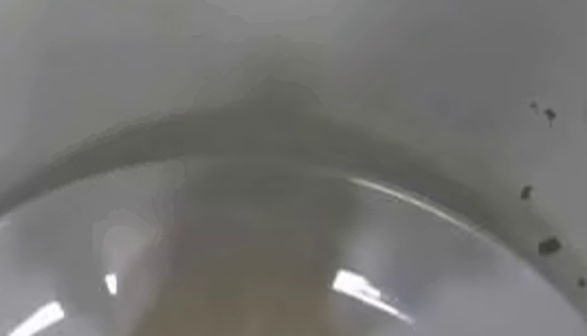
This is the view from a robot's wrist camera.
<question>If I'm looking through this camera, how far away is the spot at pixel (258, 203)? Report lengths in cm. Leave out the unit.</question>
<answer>24.6</answer>
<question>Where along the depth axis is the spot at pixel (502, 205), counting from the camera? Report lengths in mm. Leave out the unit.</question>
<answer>284</answer>
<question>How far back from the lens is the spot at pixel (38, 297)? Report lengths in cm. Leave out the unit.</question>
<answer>23.3</answer>
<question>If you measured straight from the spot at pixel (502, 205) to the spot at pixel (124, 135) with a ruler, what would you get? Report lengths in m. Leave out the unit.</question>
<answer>0.144</answer>
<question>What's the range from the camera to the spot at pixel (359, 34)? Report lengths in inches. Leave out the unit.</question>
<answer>11.1</answer>
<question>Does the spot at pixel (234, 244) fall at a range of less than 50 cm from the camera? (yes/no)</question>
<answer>yes</answer>
